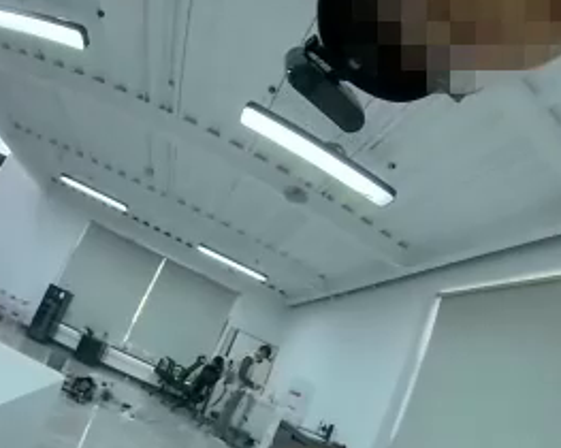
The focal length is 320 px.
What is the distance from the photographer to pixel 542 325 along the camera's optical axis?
190.5 cm

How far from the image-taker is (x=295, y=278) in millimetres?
5054

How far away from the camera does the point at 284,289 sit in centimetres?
518.4

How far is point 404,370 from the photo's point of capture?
273.8 centimetres

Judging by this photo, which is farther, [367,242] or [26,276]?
[26,276]

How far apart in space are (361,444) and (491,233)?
2.27 m

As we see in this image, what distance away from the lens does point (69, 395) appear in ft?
9.47

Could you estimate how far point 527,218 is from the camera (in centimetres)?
220.9

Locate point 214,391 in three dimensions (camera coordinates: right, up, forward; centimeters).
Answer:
(-102.3, -249.9, 437.1)

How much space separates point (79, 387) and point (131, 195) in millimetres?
2841

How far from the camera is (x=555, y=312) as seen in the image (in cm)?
187.0

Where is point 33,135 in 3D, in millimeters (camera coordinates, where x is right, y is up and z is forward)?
(-3718, 1594, 4427)

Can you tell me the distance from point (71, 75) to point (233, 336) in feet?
13.18

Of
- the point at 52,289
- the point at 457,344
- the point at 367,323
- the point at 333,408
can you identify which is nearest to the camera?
the point at 457,344

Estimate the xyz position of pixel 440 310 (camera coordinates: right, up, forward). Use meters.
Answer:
(1.598, -0.782, 2.952)

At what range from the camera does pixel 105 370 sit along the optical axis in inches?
165.37

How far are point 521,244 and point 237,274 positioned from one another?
3901 millimetres

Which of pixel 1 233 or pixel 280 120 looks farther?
pixel 1 233

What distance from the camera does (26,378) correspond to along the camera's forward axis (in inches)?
51.26

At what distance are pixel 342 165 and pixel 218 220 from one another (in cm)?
291.5

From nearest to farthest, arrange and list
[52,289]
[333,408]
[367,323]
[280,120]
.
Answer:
[280,120]
[333,408]
[367,323]
[52,289]

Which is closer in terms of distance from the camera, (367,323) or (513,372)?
(513,372)

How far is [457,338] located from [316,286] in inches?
105.64
